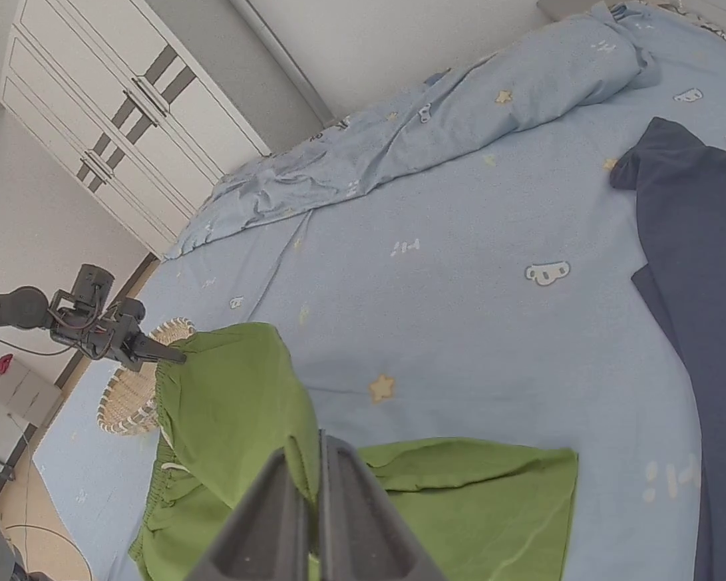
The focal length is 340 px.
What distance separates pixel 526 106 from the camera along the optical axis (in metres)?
0.56

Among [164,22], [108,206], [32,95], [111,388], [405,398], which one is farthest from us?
[108,206]

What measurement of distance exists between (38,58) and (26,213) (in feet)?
5.52

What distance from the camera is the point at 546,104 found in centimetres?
55.0

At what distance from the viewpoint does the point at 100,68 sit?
1135mm

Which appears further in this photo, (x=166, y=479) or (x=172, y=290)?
(x=172, y=290)

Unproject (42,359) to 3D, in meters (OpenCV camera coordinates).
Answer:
(-2.804, 0.671, 2.239)

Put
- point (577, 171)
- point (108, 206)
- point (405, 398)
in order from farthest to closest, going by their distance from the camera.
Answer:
1. point (108, 206)
2. point (577, 171)
3. point (405, 398)

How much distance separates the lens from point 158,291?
1.09m

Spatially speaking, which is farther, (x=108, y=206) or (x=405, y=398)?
(x=108, y=206)

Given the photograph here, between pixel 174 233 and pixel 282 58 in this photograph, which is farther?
pixel 174 233

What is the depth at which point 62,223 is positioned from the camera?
2346mm

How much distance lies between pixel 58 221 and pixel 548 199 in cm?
353.6

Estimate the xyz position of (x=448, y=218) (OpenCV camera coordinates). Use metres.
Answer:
(0.139, -0.113, 0.547)

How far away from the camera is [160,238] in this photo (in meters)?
2.15

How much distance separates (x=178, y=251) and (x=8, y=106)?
1877 mm

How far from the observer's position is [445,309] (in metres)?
0.44

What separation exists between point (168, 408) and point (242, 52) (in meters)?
1.59

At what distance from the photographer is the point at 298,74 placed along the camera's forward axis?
155.3cm

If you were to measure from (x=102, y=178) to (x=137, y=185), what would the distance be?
0.32 metres

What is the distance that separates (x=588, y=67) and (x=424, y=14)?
107.9 cm

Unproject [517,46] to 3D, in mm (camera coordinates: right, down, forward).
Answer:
(384, -557, 677)

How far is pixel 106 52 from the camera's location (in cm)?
106.9
